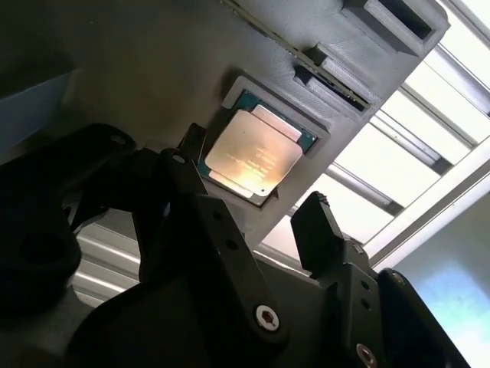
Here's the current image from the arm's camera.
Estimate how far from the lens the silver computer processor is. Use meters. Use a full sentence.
The camera sees the silver computer processor at a depth of 0.159 meters.
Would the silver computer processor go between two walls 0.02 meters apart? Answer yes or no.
no
